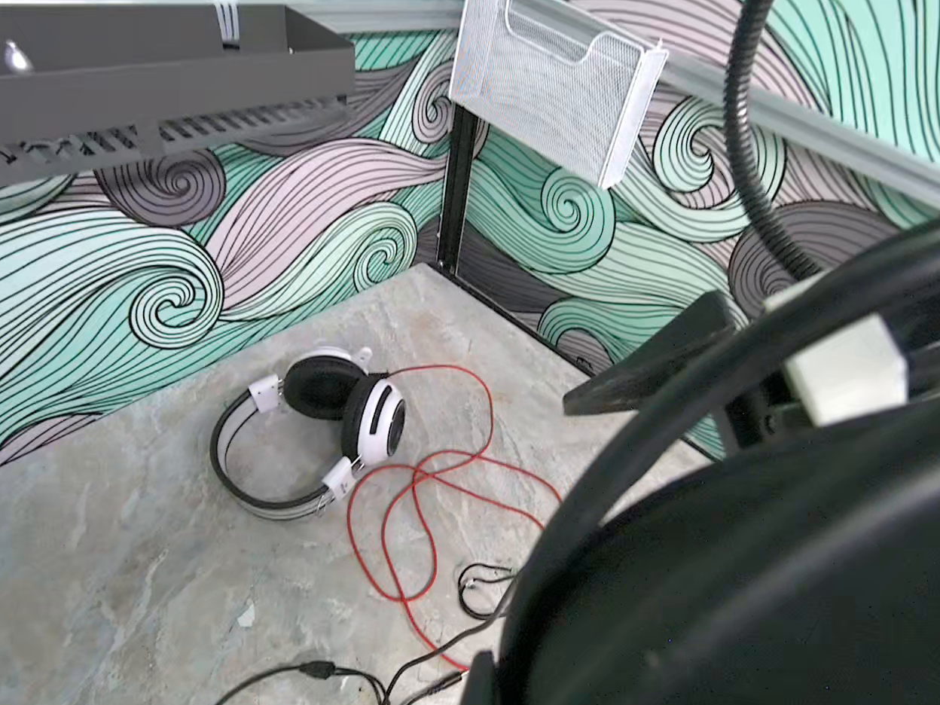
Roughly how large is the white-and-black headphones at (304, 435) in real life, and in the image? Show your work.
Physical size ≈ 21.5 cm
Opposite edges: (228, 489), (386, 378)
Size in pixels = sqrt((386 - 228)^2 + (489 - 378)^2) = 193 px
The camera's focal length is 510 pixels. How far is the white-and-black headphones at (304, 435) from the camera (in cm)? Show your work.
Depth = focal length * physical size / size in pixels = 510 * 21.5 / 193 = 56.8 cm
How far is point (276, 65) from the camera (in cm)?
42.1
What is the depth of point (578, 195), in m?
0.789
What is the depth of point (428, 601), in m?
0.537
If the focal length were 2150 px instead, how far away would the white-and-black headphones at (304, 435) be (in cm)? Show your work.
Depth = focal length * physical size / size in pixels = 2150 * 21.5 / 193 = 239.5 cm
